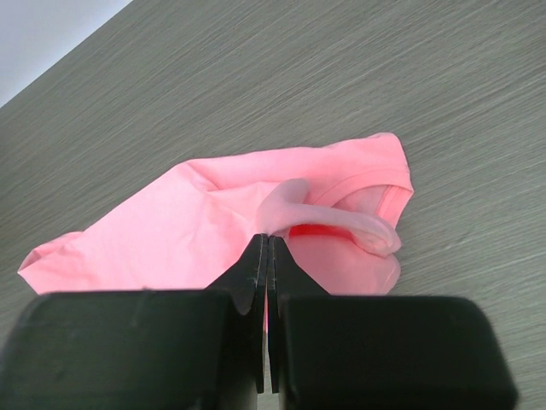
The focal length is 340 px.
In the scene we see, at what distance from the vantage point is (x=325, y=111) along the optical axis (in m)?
0.363

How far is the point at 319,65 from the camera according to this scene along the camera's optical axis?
37.5cm

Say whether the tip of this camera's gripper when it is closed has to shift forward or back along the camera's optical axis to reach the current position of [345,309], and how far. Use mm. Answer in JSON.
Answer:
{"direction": "back", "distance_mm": 115}

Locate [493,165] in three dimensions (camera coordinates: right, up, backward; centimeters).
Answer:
(19.2, 3.4, -28.9)

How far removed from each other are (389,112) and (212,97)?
222 mm

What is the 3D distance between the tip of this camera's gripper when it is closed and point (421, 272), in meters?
0.206

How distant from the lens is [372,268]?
0.995 ft

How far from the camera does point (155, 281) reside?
1.355 feet

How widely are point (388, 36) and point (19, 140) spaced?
63.2cm

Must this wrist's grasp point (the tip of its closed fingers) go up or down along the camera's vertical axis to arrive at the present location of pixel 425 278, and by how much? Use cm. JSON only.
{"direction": "down", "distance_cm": 4.8}

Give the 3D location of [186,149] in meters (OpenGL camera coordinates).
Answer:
(-0.114, 0.071, -0.432)

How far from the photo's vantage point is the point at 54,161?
0.542 metres

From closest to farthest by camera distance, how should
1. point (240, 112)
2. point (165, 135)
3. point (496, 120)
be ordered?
point (496, 120) → point (240, 112) → point (165, 135)

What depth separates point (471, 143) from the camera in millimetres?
299

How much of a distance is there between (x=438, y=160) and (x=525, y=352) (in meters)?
0.170

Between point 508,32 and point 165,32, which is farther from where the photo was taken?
point 165,32

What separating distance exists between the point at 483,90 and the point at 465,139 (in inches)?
1.88

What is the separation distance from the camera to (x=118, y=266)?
0.441 metres

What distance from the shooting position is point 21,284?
0.524m

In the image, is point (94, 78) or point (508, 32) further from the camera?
point (94, 78)

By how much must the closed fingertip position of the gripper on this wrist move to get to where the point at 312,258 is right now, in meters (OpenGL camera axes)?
(0.038, -0.031, -0.157)

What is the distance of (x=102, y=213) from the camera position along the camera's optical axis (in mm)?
476

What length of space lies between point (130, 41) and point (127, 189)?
9.37 inches

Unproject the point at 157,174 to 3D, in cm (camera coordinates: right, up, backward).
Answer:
(-15.6, 4.0, -44.5)

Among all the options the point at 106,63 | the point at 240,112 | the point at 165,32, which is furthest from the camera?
the point at 106,63

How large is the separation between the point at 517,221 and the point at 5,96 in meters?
0.833

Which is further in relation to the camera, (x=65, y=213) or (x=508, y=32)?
(x=65, y=213)
